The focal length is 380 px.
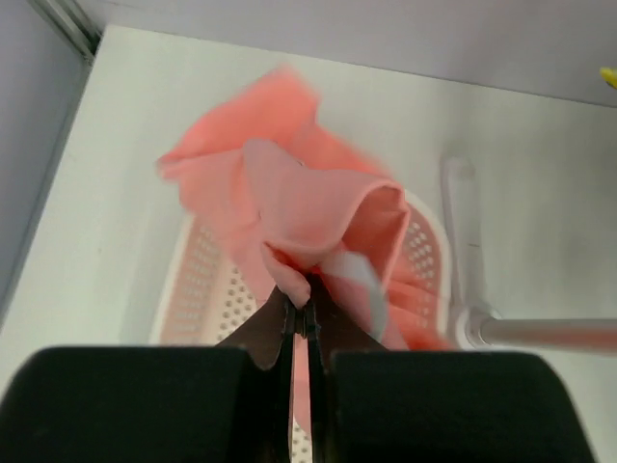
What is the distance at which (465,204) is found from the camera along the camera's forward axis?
0.419 m

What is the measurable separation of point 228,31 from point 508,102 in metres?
0.348

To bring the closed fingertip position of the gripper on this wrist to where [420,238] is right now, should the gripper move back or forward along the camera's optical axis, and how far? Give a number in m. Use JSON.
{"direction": "forward", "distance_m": 0.196}

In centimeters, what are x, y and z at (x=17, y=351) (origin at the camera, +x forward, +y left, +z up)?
(39.3, 30.9, -12.3)

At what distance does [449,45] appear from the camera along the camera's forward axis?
401 mm

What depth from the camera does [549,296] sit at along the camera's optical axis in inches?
15.85

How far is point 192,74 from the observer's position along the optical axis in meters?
0.461

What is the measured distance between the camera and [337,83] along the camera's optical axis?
0.458m

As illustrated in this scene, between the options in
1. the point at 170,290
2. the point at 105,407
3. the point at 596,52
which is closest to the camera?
the point at 105,407

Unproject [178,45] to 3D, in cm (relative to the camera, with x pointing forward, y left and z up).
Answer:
(46.7, 16.4, 23.7)

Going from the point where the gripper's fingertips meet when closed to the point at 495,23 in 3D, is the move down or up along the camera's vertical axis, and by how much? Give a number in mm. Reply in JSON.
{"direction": "up", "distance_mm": 225}

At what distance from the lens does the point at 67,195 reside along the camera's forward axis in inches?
16.91

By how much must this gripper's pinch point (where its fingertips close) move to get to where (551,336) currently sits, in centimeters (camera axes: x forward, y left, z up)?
(13.1, -18.4, -5.7)

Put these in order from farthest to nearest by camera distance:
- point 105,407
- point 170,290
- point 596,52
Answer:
point 596,52
point 170,290
point 105,407

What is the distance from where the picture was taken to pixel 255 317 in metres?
0.097

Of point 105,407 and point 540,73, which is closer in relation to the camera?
point 105,407

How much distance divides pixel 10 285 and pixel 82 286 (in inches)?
3.83

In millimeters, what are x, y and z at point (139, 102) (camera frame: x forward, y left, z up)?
(454, 208, 161)

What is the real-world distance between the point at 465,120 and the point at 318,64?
0.625 feet

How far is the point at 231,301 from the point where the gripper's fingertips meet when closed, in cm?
25.6

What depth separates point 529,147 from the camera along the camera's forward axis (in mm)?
441

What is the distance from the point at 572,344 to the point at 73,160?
0.522m

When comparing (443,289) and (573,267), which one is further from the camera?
(573,267)

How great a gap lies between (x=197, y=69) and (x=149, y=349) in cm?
49.3

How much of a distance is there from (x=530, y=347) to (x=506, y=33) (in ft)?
0.988

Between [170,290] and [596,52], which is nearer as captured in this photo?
[170,290]

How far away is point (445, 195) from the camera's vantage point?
1.395 feet
